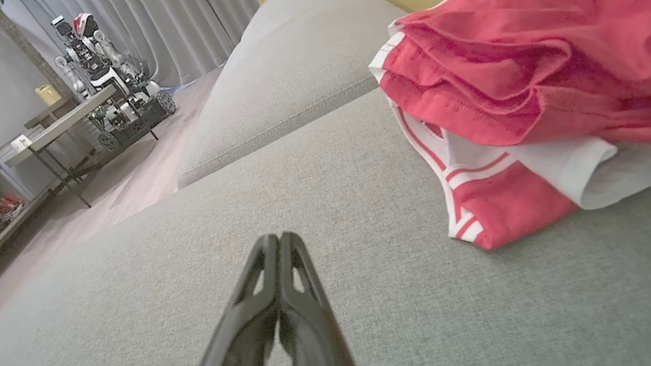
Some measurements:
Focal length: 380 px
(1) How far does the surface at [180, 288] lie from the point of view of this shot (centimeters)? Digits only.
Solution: 32.3
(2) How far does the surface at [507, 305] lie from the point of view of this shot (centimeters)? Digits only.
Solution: 19.9
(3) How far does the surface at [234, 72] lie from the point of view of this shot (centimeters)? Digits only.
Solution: 104.5
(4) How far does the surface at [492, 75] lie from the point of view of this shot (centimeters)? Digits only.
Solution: 20.9
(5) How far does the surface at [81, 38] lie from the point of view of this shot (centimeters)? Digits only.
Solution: 263.3
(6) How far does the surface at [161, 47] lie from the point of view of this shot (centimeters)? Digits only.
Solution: 370.3
